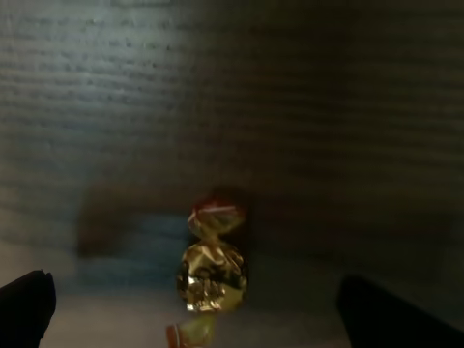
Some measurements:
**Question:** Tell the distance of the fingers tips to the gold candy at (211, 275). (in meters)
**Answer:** Distance is 0.004 m.

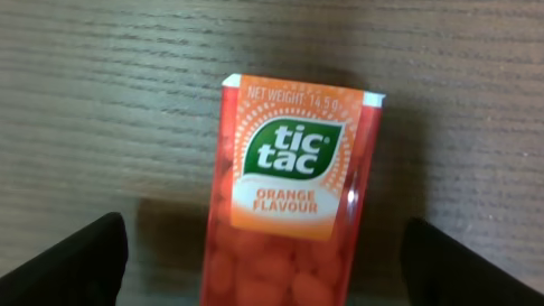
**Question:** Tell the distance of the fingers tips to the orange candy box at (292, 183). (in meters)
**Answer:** Distance is 0.024 m.

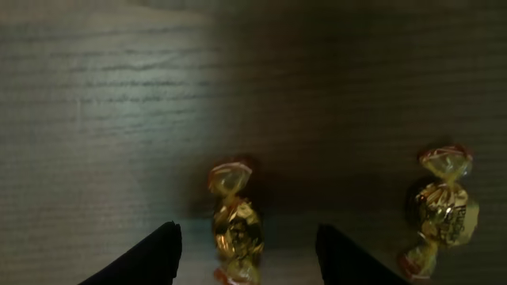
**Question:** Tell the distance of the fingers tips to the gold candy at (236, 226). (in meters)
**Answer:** Distance is 0.007 m.

